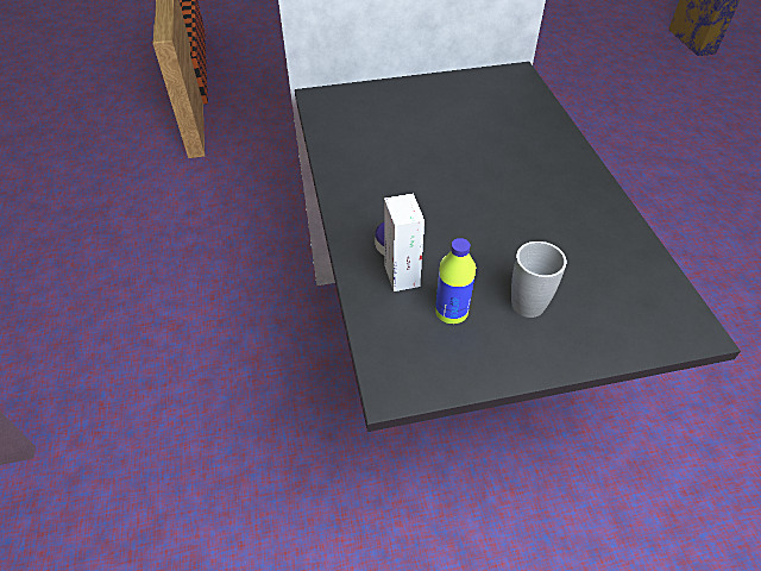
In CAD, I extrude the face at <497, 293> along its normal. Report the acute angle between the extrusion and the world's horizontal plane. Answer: 90 degrees
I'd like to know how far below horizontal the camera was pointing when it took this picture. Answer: 49 degrees
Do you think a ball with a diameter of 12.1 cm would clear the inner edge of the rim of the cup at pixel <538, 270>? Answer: no
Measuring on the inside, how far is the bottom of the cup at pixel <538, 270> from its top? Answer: 12.1 cm
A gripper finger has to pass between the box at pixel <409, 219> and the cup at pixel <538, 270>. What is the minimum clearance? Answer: 16.2 cm
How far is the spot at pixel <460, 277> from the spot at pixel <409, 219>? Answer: 13.1 cm
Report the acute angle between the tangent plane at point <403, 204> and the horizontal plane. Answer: 0 degrees
